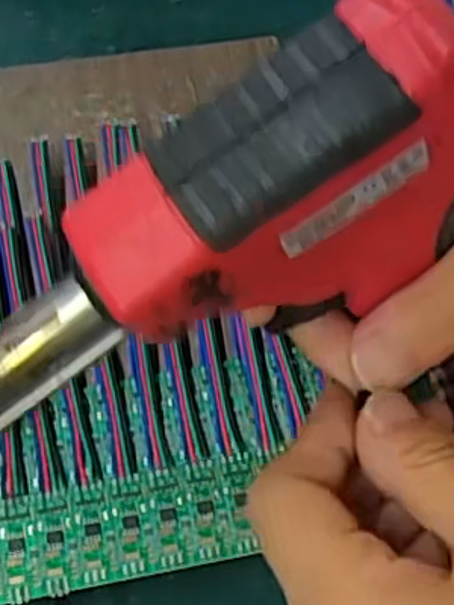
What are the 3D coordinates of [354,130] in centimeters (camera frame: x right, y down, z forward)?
(2.2, -3.0, 15.2)

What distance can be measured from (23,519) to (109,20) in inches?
9.55

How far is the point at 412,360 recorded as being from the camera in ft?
0.715

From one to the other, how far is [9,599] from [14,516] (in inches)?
0.99

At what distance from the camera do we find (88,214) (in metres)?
0.164

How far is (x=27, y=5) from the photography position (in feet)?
1.349

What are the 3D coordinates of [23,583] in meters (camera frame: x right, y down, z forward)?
(-0.063, 0.086, 0.263)

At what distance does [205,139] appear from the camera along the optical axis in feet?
0.525

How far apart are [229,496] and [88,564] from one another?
49mm

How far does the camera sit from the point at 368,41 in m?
0.155

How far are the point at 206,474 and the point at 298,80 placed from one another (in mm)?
157

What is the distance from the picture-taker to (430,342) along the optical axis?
0.712 ft

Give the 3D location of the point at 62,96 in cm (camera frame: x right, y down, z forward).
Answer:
(-6.6, -8.2, 34.6)

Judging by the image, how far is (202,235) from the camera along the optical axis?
15.5cm

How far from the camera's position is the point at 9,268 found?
0.304 metres

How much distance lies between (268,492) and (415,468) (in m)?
0.034

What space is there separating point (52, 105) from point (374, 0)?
0.211 meters

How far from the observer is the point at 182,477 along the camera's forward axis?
0.280 metres
